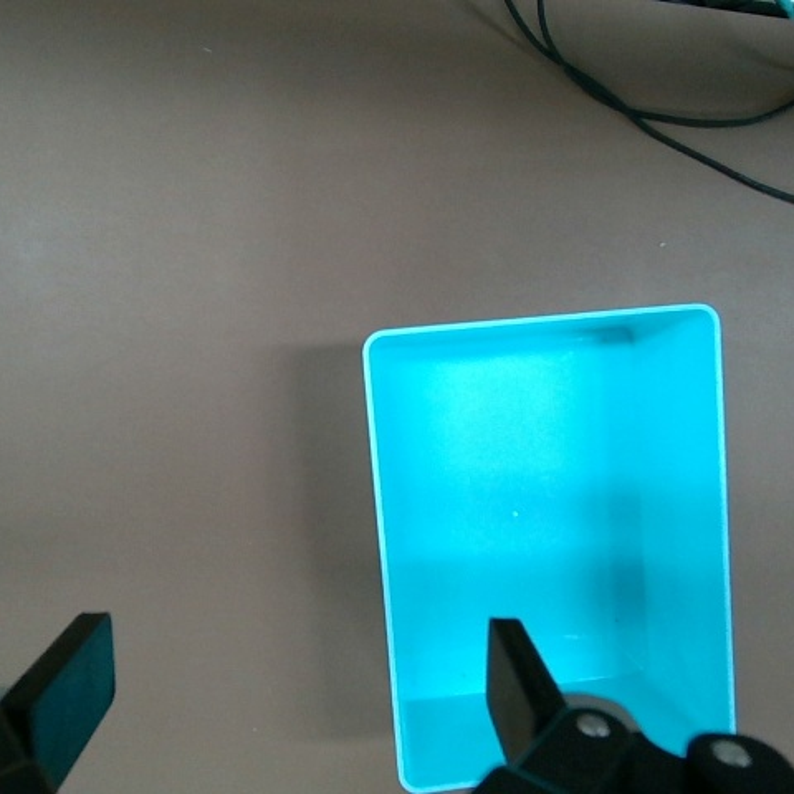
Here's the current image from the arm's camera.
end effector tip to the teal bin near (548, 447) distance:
402 millimeters
